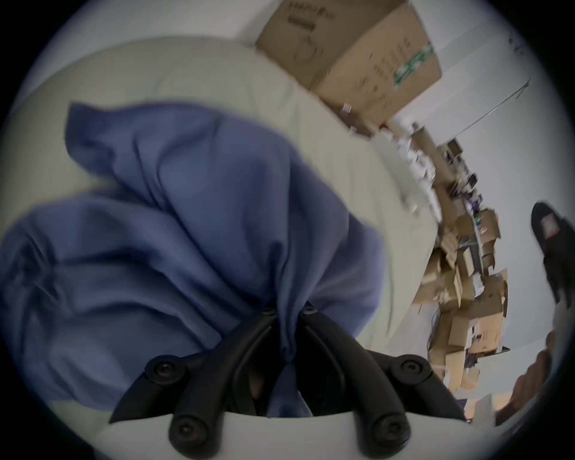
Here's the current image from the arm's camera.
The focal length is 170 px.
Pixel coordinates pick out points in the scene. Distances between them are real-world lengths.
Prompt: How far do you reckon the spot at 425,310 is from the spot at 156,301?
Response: That's roughly 208.9 centimeters.

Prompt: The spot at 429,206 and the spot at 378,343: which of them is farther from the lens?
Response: The spot at 429,206, I'd say.

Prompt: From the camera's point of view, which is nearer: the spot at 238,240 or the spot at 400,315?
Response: It looks like the spot at 238,240 is nearer.

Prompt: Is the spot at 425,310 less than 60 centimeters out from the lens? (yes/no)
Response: No.

